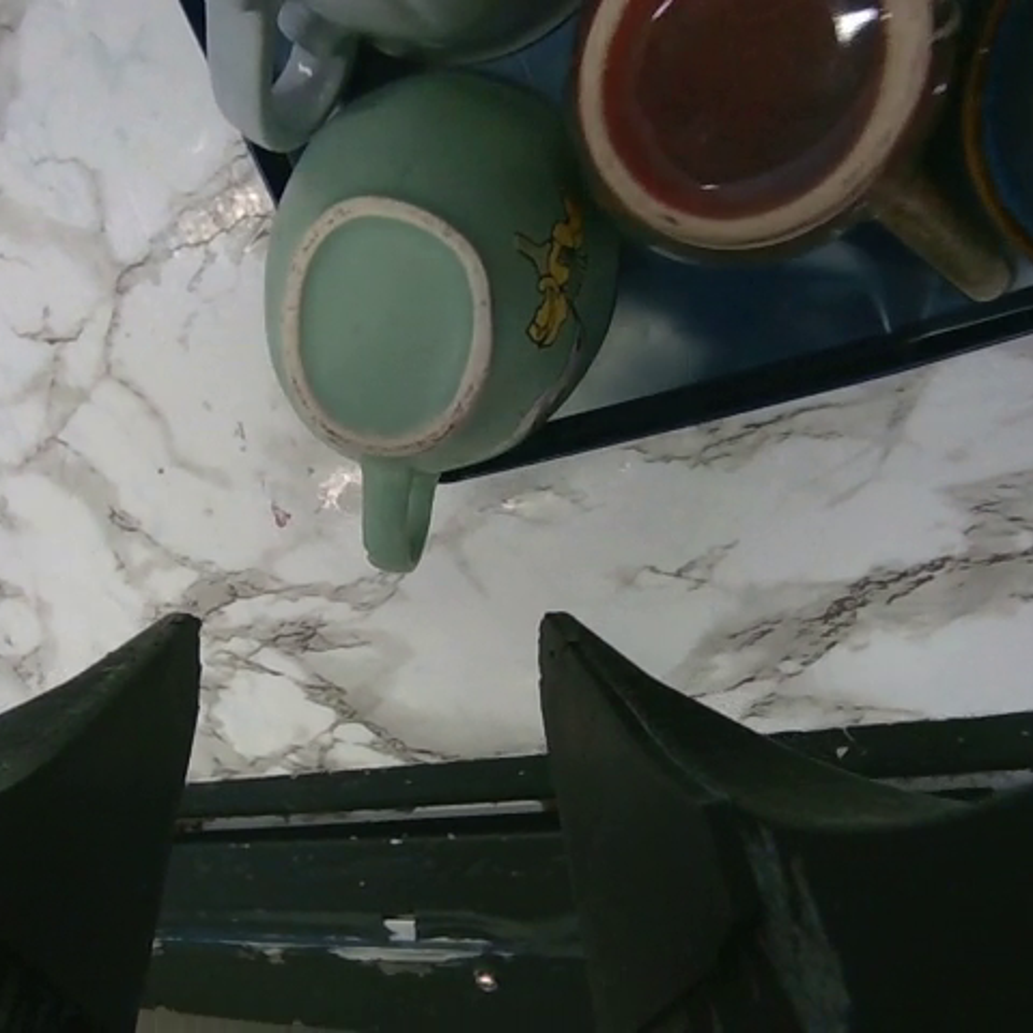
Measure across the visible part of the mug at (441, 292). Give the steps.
Physical span ≈ 7.9 cm
Opposite edges: (346, 106), (517, 439)
Apparent span = √((517 − 346)² + (439 − 106)²) = 374 px
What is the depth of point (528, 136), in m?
0.168
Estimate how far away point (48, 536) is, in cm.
33.3
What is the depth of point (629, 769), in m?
0.088
